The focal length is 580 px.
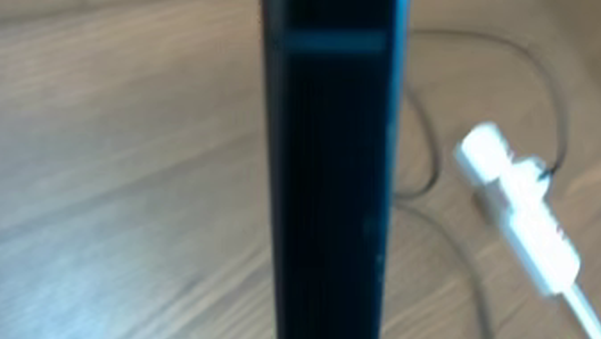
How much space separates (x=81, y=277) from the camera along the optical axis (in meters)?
0.425

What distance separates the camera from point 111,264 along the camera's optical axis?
1.444 feet

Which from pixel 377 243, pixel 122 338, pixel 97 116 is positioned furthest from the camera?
pixel 97 116

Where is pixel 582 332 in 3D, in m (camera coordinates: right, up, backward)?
(0.335, -0.194, -0.660)

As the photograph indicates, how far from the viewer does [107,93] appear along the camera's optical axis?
50.2 cm

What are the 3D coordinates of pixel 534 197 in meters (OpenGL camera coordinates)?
(0.260, -0.031, -0.632)

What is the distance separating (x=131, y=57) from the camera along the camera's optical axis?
20.75 inches

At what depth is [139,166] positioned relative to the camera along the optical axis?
0.486m

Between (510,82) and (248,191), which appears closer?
(248,191)

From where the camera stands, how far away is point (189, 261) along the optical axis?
470mm

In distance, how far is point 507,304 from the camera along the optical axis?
61.9 cm

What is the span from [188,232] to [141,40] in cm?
18.6

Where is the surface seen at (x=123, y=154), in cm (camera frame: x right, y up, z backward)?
(-14.4, 1.2, -48.4)

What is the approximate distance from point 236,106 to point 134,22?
4.64 inches

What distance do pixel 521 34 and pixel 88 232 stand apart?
2.289 ft

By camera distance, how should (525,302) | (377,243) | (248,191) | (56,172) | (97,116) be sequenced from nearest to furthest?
(377,243), (56,172), (97,116), (248,191), (525,302)

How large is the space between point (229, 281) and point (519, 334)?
33.7 centimetres

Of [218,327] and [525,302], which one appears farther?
[525,302]

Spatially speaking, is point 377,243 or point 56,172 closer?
point 377,243

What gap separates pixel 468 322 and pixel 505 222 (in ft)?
0.459

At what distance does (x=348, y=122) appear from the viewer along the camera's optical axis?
4.7cm

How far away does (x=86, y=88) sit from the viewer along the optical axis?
49.3 cm
